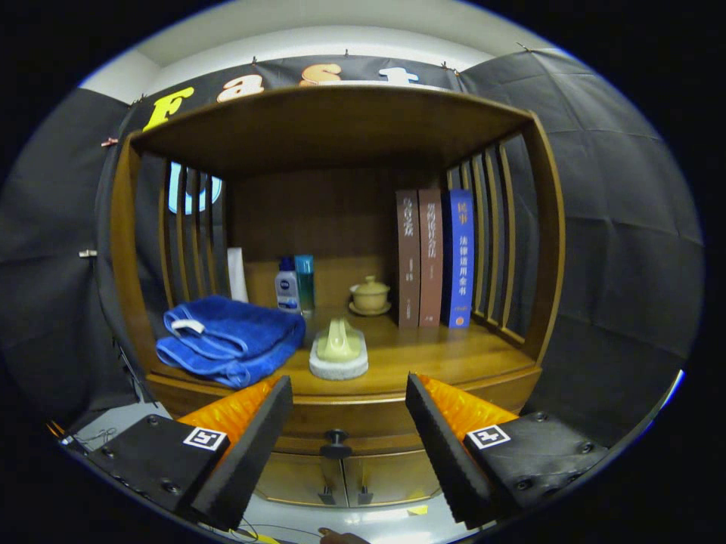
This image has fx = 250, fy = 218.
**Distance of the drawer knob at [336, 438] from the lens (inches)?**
Roughly 8.3 in from the viewpoint.

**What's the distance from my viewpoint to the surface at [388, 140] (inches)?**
It's 14.0 in away.

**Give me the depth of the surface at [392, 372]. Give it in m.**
Estimated at 0.273 m.

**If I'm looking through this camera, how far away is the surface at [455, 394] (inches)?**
About 4.2 in from the camera.

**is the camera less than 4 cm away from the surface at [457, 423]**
No

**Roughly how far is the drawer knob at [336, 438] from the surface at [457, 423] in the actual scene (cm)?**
I get 20.2 cm.

